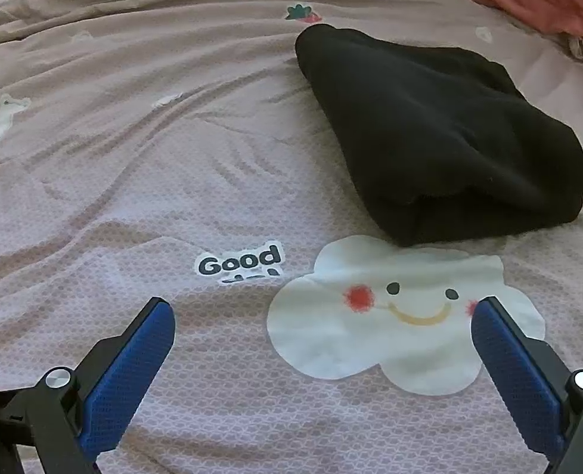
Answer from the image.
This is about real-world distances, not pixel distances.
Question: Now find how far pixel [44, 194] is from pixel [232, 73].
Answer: Roughly 21.0 cm.

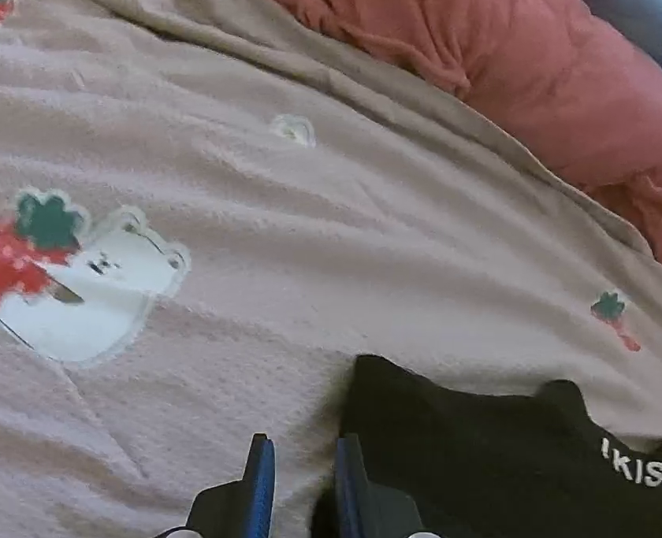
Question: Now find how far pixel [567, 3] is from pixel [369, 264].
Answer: Roughly 38.8 cm.

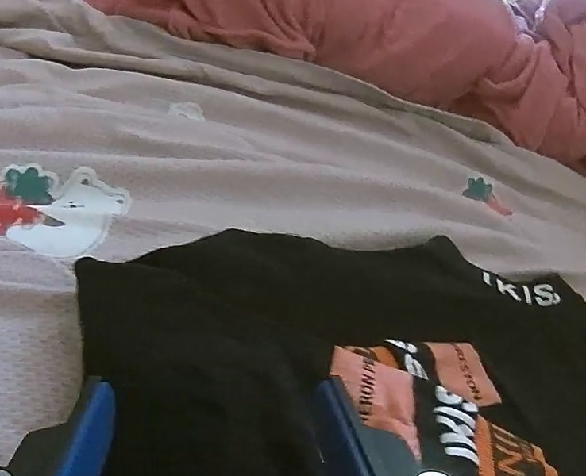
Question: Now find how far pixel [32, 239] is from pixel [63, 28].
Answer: Roughly 33.3 cm.

